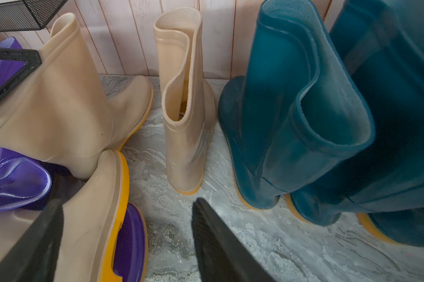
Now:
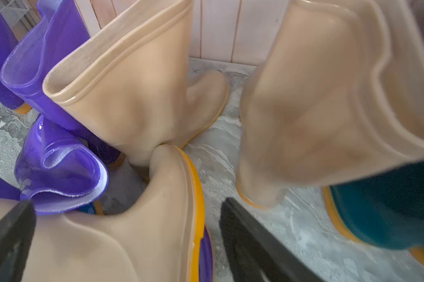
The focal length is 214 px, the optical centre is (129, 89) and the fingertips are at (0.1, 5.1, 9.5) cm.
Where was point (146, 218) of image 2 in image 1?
[75, 209]
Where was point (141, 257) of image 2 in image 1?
[67, 236]
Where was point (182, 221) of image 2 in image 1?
[106, 209]
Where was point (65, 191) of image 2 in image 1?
[17, 194]
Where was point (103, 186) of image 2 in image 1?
[47, 188]
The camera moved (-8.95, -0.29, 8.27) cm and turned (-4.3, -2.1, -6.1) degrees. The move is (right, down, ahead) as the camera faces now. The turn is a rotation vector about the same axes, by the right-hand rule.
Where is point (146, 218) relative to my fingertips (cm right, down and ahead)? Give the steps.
Same point in image 1: (75, 209)
Lens distortion: small
Without the rotation = (75, 209) rotated by (4.3, 2.1, 6.1) degrees = (74, 182)
Parallax in x = 74 - 146 = -72 px
Pixels from centre = 74 - 129 = -55 px
Depth = (focal length × move right - pixels from centre × move ahead) / parallax = (214 × (-8.95) - (-55) × 8.27) / (-72) = (-1915.3 - (-454.85)) / (-72) = -1460.45 / (-72) = 20.3 cm
Right of the camera ≈ 1.7 cm
Down from the camera ≈ 11.5 cm
Offset = (right, down, depth) - fingertips = (1.7, 11.5, 20.3) - (0.1, 5.1, 9.5) = (1.6, 6.4, 10.8) cm
Is that point where the fingertips would close? no
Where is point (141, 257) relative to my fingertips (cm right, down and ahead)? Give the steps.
Same point in image 1: (67, 236)
Lens distortion: small
Without the rotation = (67, 236) rotated by (4.3, 2.1, 6.1) degrees = (64, 206)
Parallax in x = 64 - 141 = -77 px
Pixels from centre = 64 - 129 = -65 px
Depth = (focal length × move right - pixels from centre × move ahead) / parallax = (214 × (-8.95) - (-65) × 8.27) / (-77) = (-1915.3 - (-537.55)) / (-77) = -1377.75 / (-77) = 17.9 cm
Right of the camera ≈ 1.1 cm
Down from the camera ≈ 13.2 cm
Offset = (right, down, depth) - fingertips = (1.1, 13.2, 17.9) - (0.1, 5.1, 9.5) = (1.0, 8.1, 8.4) cm
Is that point where the fingertips would close? no
